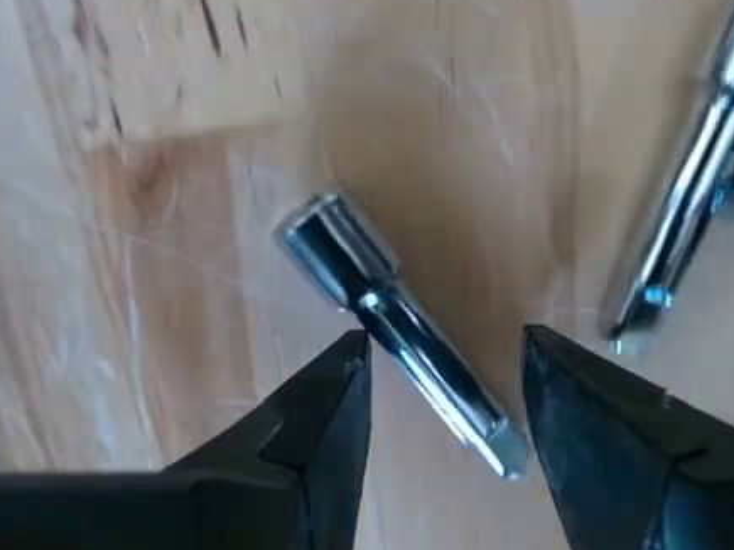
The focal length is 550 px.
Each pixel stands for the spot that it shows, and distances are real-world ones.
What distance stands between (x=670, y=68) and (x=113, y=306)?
119 millimetres

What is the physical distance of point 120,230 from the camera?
10.8cm

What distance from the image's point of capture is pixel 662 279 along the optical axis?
4.02 inches

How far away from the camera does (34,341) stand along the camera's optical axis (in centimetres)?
11.4

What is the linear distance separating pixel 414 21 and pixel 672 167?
0.059m

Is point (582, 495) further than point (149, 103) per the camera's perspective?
No

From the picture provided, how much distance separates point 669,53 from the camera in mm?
101

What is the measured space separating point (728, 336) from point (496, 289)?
0.174 ft

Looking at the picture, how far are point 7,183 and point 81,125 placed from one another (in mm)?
18

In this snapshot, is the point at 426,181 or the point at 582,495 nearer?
the point at 582,495

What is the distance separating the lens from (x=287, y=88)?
0.102 meters

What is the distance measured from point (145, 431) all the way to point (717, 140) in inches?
4.98

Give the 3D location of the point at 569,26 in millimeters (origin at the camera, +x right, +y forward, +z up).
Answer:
(38, 99, 47)

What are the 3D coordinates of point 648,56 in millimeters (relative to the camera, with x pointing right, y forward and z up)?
(54, 101, 42)

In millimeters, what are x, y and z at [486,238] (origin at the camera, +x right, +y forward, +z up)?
(24, 109, 7)

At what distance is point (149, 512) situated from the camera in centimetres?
3.5

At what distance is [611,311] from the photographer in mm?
114

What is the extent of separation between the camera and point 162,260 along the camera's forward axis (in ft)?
0.360

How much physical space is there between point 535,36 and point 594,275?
0.049m

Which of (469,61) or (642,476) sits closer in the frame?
(642,476)

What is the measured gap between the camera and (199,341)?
0.374ft
